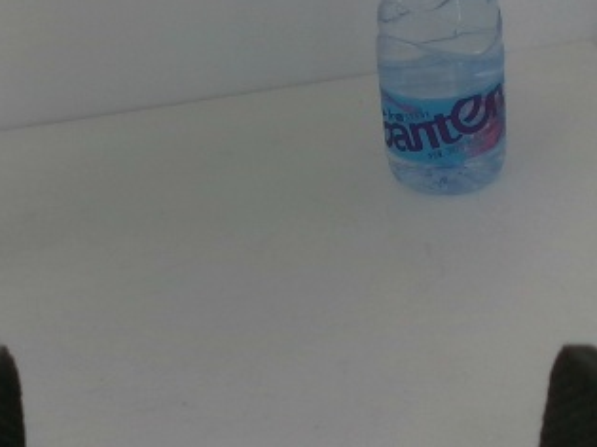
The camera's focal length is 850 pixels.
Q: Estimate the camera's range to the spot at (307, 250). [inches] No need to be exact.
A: Depth: 18 in.
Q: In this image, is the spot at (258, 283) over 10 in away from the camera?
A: Yep
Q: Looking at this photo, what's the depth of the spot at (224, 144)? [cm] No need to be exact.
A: Estimated at 56 cm.
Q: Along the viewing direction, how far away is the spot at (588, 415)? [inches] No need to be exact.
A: About 4 in.
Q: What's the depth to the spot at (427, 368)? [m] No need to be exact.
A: 0.36 m, roughly.
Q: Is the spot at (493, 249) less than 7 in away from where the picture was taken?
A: Nope
